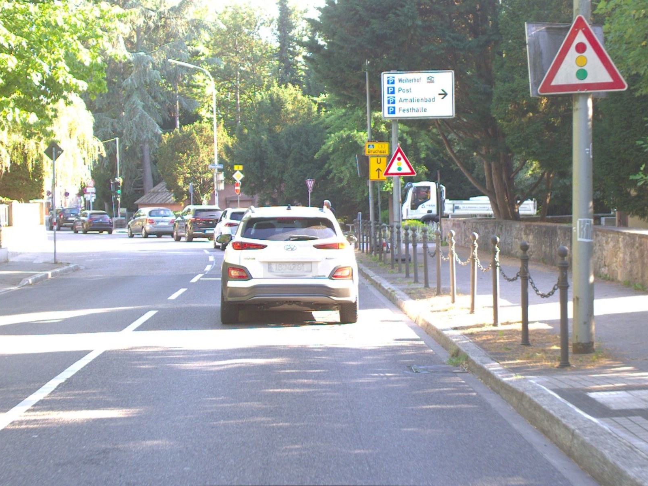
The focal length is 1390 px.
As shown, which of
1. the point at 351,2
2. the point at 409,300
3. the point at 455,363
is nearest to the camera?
the point at 455,363

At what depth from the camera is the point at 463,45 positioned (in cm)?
4017

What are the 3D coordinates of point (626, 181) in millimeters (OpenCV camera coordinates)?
(7188, -1450, 33108)

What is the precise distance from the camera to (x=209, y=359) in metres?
13.7

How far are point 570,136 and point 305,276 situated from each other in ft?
62.9

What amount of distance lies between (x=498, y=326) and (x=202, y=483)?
9038 millimetres

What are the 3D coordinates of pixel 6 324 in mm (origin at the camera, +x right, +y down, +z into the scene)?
(-4254, 1083, 18532)

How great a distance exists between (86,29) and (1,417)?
23.8 m

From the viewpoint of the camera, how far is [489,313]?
18.0 m

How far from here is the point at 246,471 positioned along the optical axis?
26.1 feet

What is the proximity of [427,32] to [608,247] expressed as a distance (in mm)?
16656

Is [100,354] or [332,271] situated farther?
[332,271]

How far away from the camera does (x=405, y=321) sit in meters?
18.4

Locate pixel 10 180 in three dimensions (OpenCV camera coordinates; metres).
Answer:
(-13.57, -2.70, 59.91)

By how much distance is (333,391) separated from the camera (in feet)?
37.9

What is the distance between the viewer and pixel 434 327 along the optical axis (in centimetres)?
1790

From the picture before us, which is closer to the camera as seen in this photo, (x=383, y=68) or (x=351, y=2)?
(x=383, y=68)

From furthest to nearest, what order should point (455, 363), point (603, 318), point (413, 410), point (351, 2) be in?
point (351, 2) → point (603, 318) → point (455, 363) → point (413, 410)

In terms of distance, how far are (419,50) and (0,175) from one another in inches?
1034

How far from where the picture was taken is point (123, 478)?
779 cm

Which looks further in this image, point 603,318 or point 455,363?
point 603,318

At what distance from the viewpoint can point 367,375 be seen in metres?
12.6

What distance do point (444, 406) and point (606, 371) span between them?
2.00 metres
